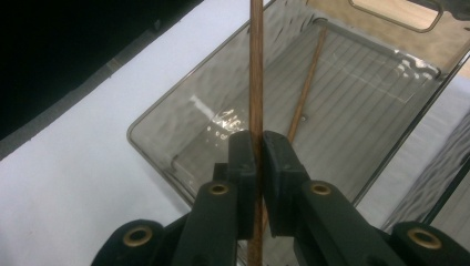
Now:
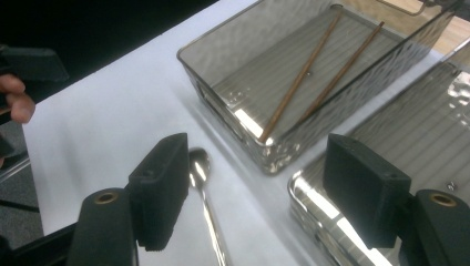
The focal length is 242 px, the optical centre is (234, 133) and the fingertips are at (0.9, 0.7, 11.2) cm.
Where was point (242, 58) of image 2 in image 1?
[216, 106]
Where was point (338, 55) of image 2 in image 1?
[335, 89]
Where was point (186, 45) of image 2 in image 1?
[139, 118]
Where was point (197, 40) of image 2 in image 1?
[154, 107]
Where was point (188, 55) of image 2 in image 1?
[144, 129]
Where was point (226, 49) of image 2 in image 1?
[194, 104]
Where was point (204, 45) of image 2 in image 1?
[164, 110]
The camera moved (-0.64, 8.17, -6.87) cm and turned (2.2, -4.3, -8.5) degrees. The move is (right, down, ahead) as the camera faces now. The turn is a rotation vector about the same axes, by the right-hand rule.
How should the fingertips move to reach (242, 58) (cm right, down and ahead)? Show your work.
Match in image 1: (216, 106)
Lens distortion: small
Without the rotation = (216, 106) rotated by (-2.2, 4.3, 8.5) degrees = (238, 114)
Parallax in y = 114 - 58 = 56 px
Pixels from centre = 114 - 133 = -19 px
Depth = (focal length * move down - pixels from centre * move ahead) / parallax = (242 * 8.17 - (-19) * (-6.87)) / 56 = (1977.14 - 130.53) / 56 = 1846.61 / 56 = 33.0 cm
Right of the camera = (x - centre x) * depth / focal length = (242 - 234) * 33.0 / 242 = 1.1 cm
Down from the camera = (y - centre y) * depth / focal length = (58 - 133) * 33.0 / 242 = -10.2 cm
From the fingertips = (right, down, depth) - fingertips = (1.1, -10.2, 33.0) - (0.9, 0.7, 11.2) = (0.2, -10.9, 21.8) cm
Is that point where the fingertips would close? no
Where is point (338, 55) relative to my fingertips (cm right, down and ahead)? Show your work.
Match in image 1: (335, 89)
Lens distortion: small
Without the rotation = (335, 89) rotated by (-2.2, 4.3, 8.5) degrees = (361, 114)
Parallax in y = 114 - 55 = 59 px
Pixels from centre = 114 - 133 = -19 px
Depth = (focal length * move down - pixels from centre * move ahead) / parallax = (242 * 8.17 - (-19) * (-6.87)) / 59 = (1977.14 - 130.53) / 59 = 1846.61 / 59 = 31.3 cm
Right of the camera = (x - centre x) * depth / focal length = (338 - 234) * 31.3 / 242 = 13.5 cm
Down from the camera = (y - centre y) * depth / focal length = (55 - 133) * 31.3 / 242 = -10.1 cm
From the fingertips = (right, down, depth) - fingertips = (13.5, -10.1, 31.3) - (0.9, 0.7, 11.2) = (12.6, -10.8, 20.1) cm
Is that point where the fingertips would close? no
